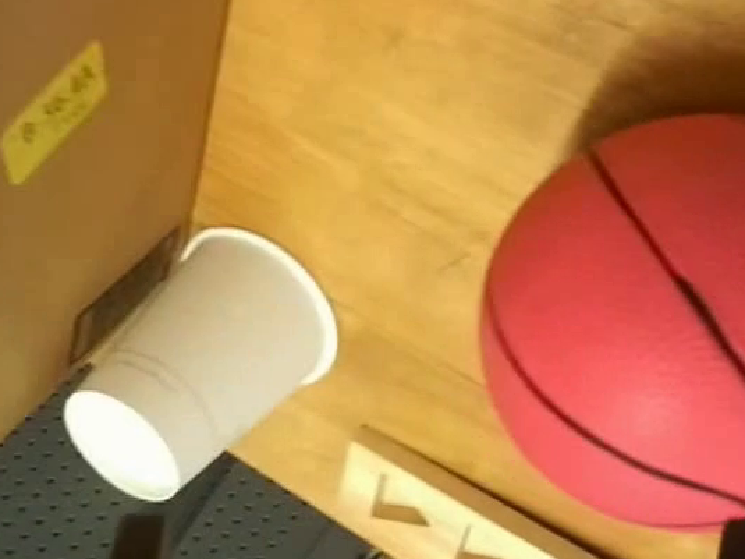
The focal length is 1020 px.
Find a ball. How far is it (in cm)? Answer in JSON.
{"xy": [709, 290], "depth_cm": 24.9}
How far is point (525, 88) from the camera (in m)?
0.348
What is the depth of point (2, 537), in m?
1.150
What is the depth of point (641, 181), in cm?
26.3
